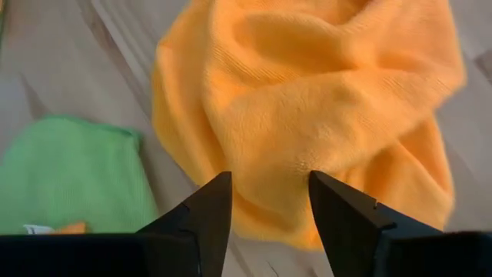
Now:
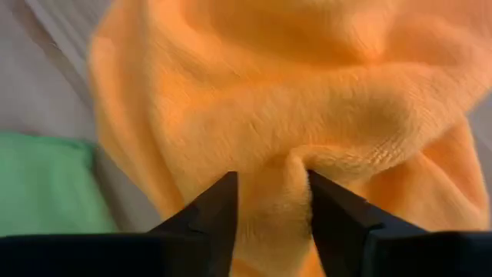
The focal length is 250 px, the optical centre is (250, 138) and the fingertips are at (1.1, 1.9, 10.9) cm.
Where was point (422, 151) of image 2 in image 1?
[400, 140]
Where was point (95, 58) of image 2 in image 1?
[160, 64]
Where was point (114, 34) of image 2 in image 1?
[175, 46]
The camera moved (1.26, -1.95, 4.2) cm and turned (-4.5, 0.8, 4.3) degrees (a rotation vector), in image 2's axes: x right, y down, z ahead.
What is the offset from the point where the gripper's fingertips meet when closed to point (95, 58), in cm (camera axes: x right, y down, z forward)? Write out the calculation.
Match in image 1: (160, 64)
Lens distortion: small
Corrected for the turn = (160, 64) rotated by (4.5, -0.8, -4.3) degrees = (147, 49)
Disparity in x = 147 − 95 = 52 px
Pixels from centre = 147 − 250 = -103 px
Depth = (focal length × move right − pixels from centre × move ahead) / disparity = (250 × 1.26 − (-103) × 4.2) / 52 = (315 − (-432.6)) / 52 = 747.6 / 52 = 14.4 cm
Right of the camera = (x − centre x) × depth / focal length = (95 − 250) × 14.4 / 250 = -8.9 cm
Down from the camera = (y − centre y) × depth / focal length = (58 − 138) × 14.4 / 250 = -4.6 cm
From the fingertips = (right, down, depth) − fingertips = (-8.9, -4.6, 14.4) − (1.1, 1.9, 10.9) = (-10.0, -6.5, 3.5) cm
Would closing now pinch that exact spot? no
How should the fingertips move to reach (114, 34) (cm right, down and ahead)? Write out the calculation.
Match in image 1: (175, 46)
Lens distortion: small
Corrected for the turn = (175, 46) rotated by (4.5, -0.8, -4.3) degrees = (161, 29)
Disparity in x = 161 − 114 = 47 px
Pixels from centre = 161 − 250 = -89 px
Depth = (focal length × move right − pixels from centre × move ahead) / disparity = (250 × 1.26 − (-89) × 4.2) / 47 = (315 − (-373.8)) / 47 = 688.8 / 47 = 14.7 cm
Right of the camera = (x − centre x) × depth / focal length = (114 − 250) × 14.7 / 250 = -8.0 cm
Down from the camera = (y − centre y) × depth / focal length = (34 − 138) × 14.7 / 250 = -6.1 cm
From the fingertips = (right, down, depth) − fingertips = (-8.0, -6.1, 14.7) − (1.1, 1.9, 10.9) = (-9.1, -8.0, 3.8) cm
Would closing now pinch that exact spot? no
